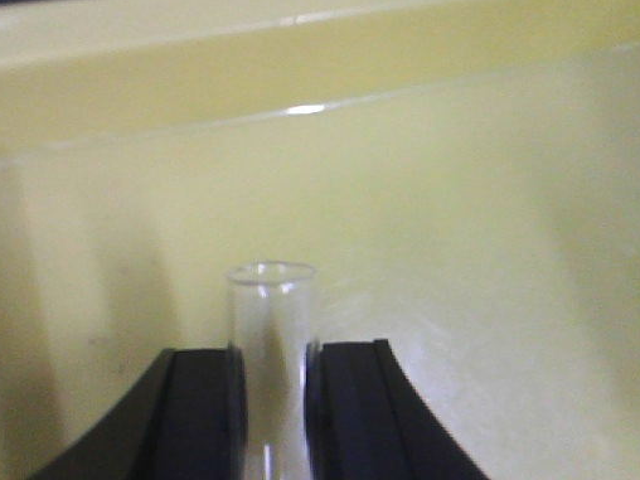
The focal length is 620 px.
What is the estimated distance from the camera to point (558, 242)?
0.200 m

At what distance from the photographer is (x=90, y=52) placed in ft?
0.467

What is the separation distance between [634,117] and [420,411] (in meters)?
0.167

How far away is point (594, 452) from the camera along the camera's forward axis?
0.594 ft

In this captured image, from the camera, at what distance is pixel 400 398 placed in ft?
0.304

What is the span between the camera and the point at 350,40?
6.73 inches

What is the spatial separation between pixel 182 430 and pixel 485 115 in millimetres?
151

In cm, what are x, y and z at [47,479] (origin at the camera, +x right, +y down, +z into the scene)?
(-3.1, 2.7, 7.0)

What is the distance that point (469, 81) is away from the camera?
7.91 inches

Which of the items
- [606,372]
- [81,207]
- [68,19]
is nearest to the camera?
[68,19]

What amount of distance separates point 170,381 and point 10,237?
8.8 centimetres

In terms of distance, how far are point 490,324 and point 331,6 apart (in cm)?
10.1

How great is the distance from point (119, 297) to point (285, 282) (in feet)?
0.147

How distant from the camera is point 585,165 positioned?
0.207 m

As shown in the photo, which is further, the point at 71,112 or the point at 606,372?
the point at 606,372

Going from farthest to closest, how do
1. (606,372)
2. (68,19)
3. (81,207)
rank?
(606,372), (81,207), (68,19)

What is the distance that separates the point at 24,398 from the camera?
0.152 m

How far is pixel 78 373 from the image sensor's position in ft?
0.518

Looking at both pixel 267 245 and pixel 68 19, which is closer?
pixel 68 19

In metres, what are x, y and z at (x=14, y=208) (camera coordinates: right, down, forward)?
(-0.081, -0.008, 0.160)

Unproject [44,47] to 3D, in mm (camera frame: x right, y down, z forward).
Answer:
(-63, -45, 140)

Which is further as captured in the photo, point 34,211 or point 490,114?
point 490,114

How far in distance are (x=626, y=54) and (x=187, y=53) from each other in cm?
15.1
